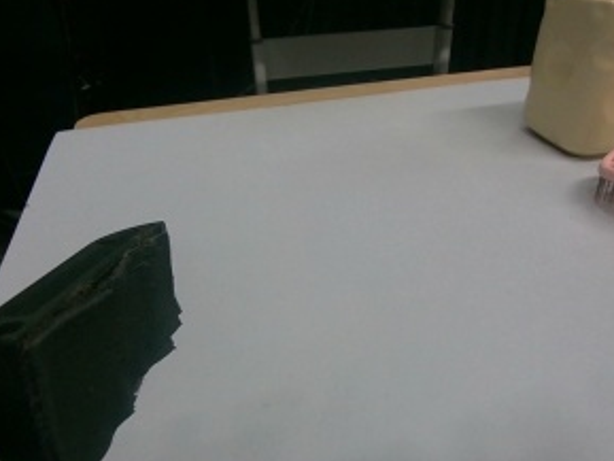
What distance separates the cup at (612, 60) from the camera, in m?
Its depth is about 0.284 meters.

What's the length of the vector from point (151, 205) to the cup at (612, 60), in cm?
Somewhere around 31.8 centimeters.

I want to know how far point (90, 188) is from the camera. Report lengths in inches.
Roughly 13.0 inches.

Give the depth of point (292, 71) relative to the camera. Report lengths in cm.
Point (292, 71) sits about 176.5 centimeters away.

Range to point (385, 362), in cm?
About 19.2 centimeters from the camera.

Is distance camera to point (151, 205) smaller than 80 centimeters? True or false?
True.

